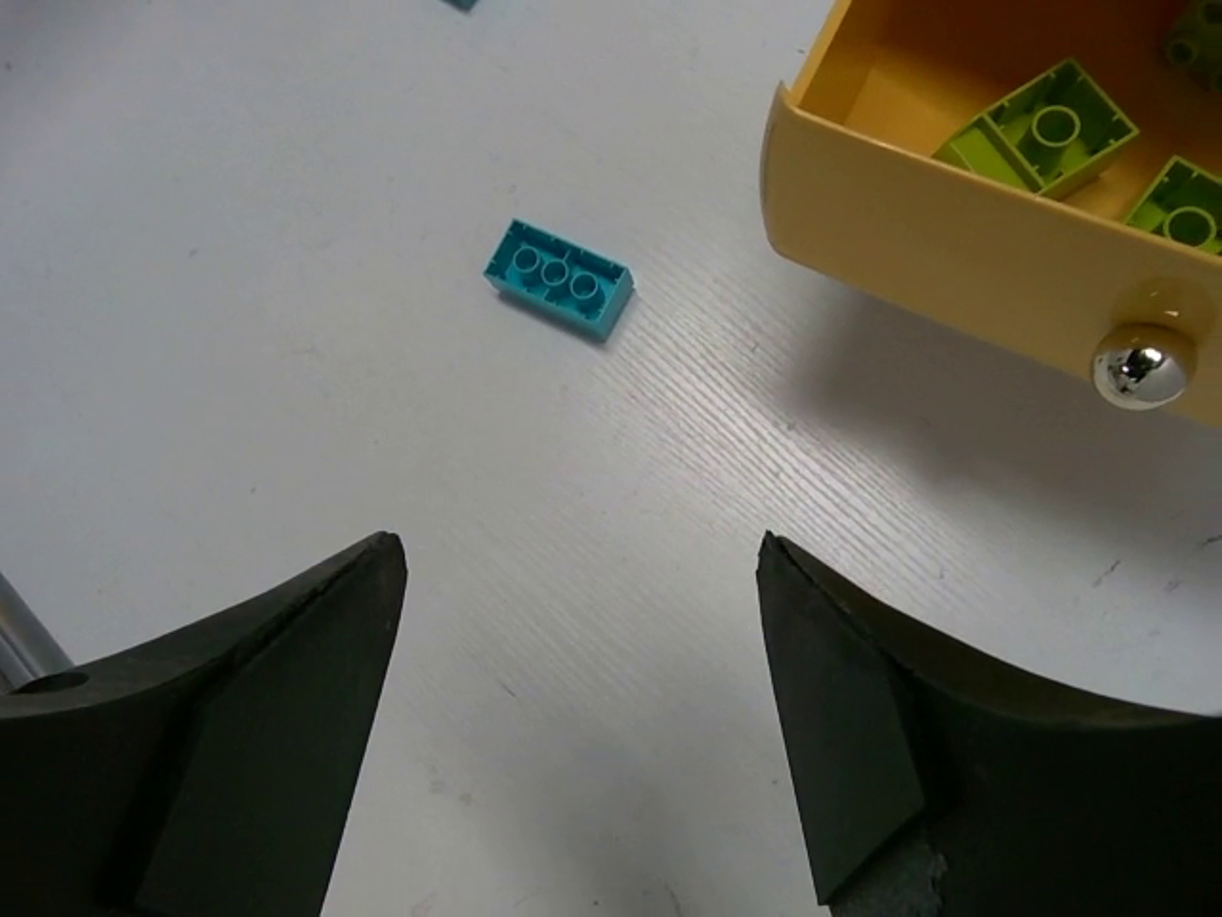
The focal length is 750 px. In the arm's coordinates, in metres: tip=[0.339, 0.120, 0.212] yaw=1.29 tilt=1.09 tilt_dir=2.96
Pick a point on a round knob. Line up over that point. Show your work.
Round knob: at (1142, 363)
Spot straight below the gripper: (672, 591)
Offset right in the picture ≈ 0.133 m
Offset up in the picture ≈ 0.051 m
Picture right, in the arm's axes = (cos(yaw), sin(yaw)) = (cos(1.29), sin(1.29)) = (0.277, 0.961)
Picture up, in the arm's axes = (-sin(yaw), cos(yaw)) = (-0.961, 0.277)
Move = offset right × picture right + offset up × picture up = 0.133 × (0.277, 0.961) + 0.051 × (-0.961, 0.277) = (-0.012, 0.142) m
Target = tip + move = (0.339, 0.120) + (-0.012, 0.142) = (0.327, 0.262) m
Length of the move = √((-0.012)² + 0.142²) = 0.143 m
Lined up already (within 0.02 m)? 0.143 ≥ 0.02, so no
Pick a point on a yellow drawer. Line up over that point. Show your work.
Yellow drawer: at (1037, 276)
Spot straight below the gripper: (672, 591)
Offset right in the picture ≈ 0.109 m
Offset up in the picture ≈ 0.074 m
Picture right, in the arm's axes = (cos(yaw), sin(yaw)) = (cos(1.29), sin(1.29)) = (0.277, 0.961)
Picture up, in the arm's axes = (-sin(yaw), cos(yaw)) = (-0.961, 0.277)
Move = offset right × picture right + offset up × picture up = 0.109 × (0.277, 0.961) + 0.074 × (-0.961, 0.277) = (-0.041, 0.125) m
Target = tip + move = (0.339, 0.120) + (-0.041, 0.125) = (0.298, 0.245) m
Length of the move = √((-0.041)² + 0.125²) = 0.132 m
Lined up already (within 0.02 m)? 0.132 ≥ 0.02, so no
